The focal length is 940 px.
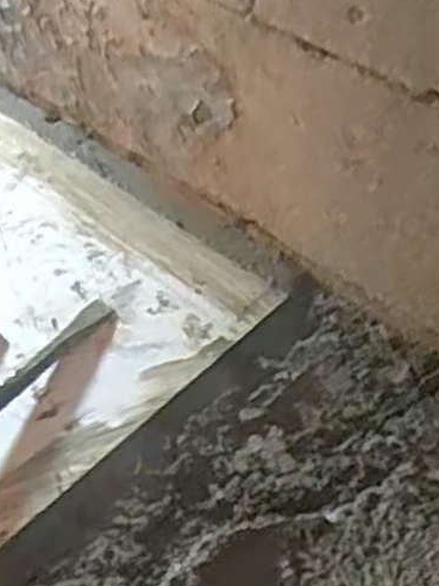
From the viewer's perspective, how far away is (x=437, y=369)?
0.776 m

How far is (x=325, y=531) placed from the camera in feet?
2.173

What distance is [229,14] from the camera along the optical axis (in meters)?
0.723

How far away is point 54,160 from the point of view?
0.951m

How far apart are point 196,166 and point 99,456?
298mm

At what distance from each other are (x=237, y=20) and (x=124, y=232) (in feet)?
0.762

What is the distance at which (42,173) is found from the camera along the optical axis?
0.924 metres

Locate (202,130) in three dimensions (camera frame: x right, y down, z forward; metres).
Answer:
(-0.016, -0.142, 0.834)

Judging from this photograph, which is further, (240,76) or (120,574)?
(240,76)

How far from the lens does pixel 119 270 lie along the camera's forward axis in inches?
32.85

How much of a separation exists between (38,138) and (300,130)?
34.0 centimetres

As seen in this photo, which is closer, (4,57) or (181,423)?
(181,423)

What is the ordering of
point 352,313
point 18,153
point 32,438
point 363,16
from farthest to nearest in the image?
point 18,153, point 352,313, point 32,438, point 363,16

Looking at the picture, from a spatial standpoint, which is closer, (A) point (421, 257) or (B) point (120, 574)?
(B) point (120, 574)

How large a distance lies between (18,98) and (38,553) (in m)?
0.540

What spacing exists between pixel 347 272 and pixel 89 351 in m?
0.227

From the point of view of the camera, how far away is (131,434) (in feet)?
2.383

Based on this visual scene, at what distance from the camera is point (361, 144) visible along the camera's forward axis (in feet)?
2.321

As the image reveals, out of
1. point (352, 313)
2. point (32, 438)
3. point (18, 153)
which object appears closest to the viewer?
point (32, 438)

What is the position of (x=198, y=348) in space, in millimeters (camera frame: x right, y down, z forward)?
(-18, 47, 782)

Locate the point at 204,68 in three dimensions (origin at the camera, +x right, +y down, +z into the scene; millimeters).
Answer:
(-14, -185, 786)

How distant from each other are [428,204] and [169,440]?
262 millimetres

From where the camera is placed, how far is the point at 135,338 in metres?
0.789
